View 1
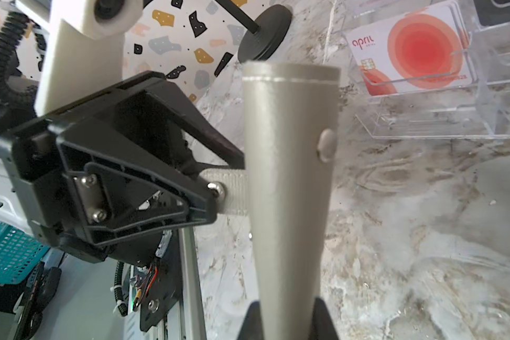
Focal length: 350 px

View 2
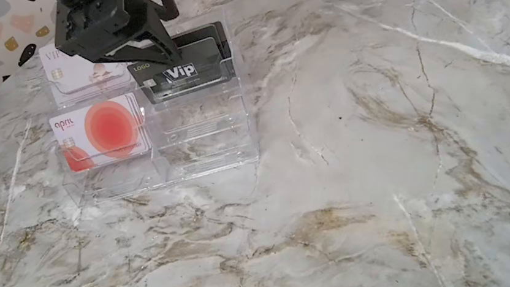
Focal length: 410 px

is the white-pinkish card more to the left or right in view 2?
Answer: Left
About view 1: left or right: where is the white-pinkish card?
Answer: Right
